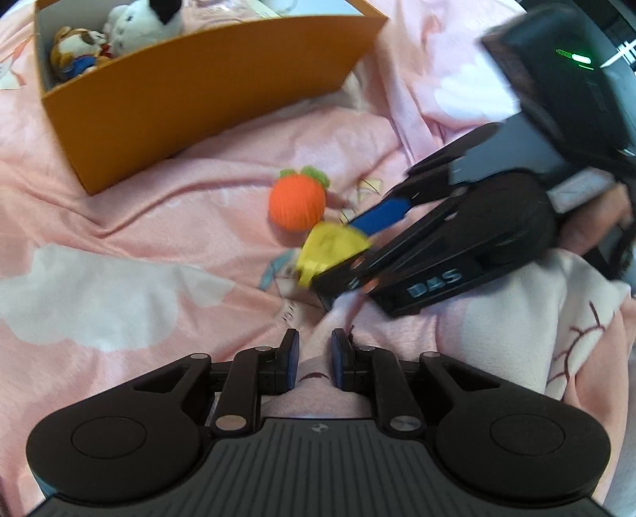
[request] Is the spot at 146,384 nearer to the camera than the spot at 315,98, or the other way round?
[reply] spot at 146,384
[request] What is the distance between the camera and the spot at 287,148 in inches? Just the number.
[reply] 9.0
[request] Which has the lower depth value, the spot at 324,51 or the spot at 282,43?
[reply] spot at 282,43
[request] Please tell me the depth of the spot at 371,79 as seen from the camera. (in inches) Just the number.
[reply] 10.5
